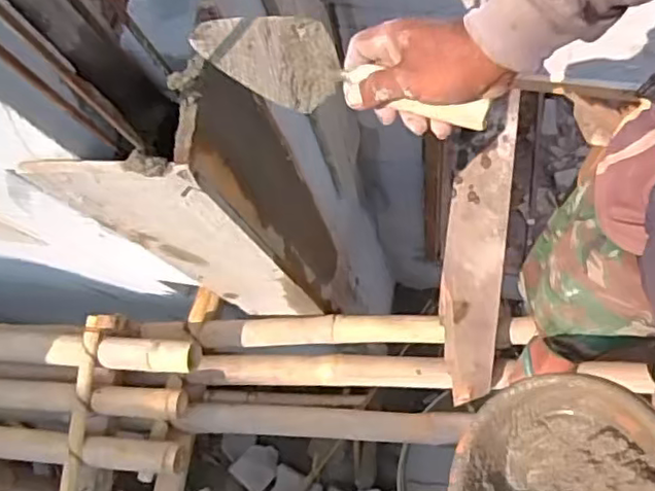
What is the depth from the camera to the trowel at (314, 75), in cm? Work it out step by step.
Edges: (228, 18), (479, 131)
Real size parallel to the image plane ≈ 25.5 cm
Size in the image = √((479 − 228)² + (131 − 18)²) = 275 px
Focal length ≈ 640 px
Depth = focal length × real size / size in the image = 640 × 25.5 / 275 = 59.3 cm
